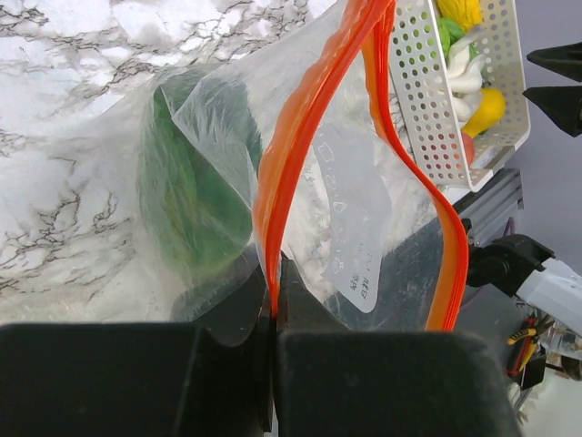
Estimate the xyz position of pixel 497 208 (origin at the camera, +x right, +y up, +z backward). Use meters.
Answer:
(0.412, 0.030, -0.712)

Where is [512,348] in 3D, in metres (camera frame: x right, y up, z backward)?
(0.507, -0.290, -0.816)

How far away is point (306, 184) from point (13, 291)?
0.949 ft

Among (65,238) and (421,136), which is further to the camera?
(421,136)

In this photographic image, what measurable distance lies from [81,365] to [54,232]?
296mm

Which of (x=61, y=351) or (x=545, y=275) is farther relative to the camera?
(x=545, y=275)

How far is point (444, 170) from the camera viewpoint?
503mm

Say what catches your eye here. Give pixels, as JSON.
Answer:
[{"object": "green vegetable", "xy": [192, 191]}]

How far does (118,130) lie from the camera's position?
11.62 inches

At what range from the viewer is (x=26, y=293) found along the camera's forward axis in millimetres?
268

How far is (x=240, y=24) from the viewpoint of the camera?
35.0cm

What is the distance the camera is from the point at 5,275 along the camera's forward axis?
26.0 cm

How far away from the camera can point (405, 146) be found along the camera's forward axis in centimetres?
51.9

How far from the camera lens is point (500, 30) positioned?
20.83 inches

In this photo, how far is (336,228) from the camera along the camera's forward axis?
45.7 cm

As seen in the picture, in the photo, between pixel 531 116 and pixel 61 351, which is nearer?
pixel 61 351

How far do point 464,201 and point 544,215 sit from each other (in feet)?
0.79

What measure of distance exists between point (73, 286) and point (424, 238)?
47.3 centimetres
